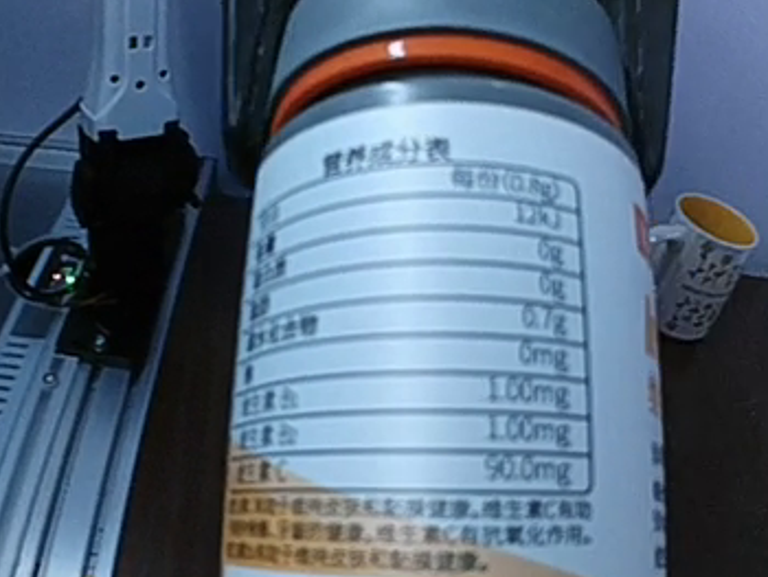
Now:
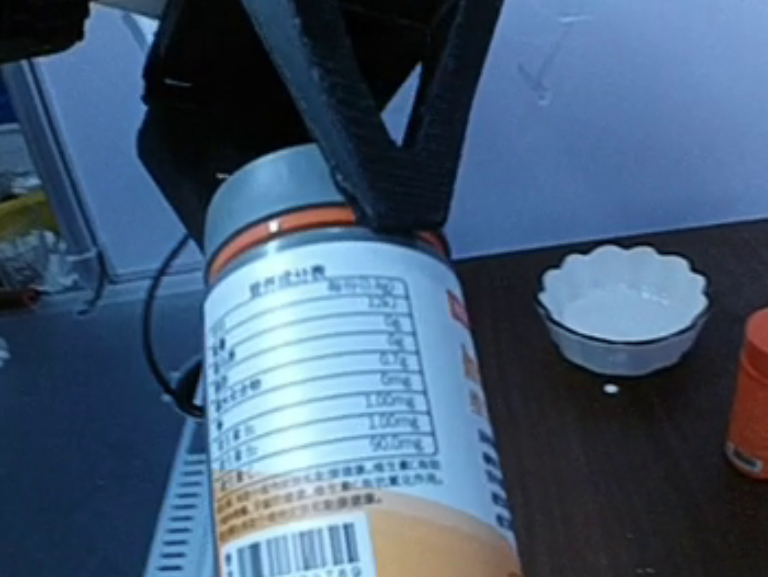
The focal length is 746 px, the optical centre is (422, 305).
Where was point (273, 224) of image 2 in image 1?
moved
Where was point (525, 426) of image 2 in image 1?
hidden
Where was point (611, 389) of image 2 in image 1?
hidden
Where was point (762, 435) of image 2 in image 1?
hidden
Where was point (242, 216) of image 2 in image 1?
moved
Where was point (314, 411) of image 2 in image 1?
moved
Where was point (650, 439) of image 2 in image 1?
hidden
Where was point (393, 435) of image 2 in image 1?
moved
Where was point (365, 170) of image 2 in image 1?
moved
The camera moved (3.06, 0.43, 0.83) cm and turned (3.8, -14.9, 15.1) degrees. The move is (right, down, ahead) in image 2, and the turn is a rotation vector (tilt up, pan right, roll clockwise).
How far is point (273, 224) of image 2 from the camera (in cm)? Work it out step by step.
In image 1: it moved, so can't triangulate
Depth by eye ≈ 12.6 cm
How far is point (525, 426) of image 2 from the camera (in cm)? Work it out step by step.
In image 1: hidden, so can't triangulate
Depth by eye ≈ 53.2 cm
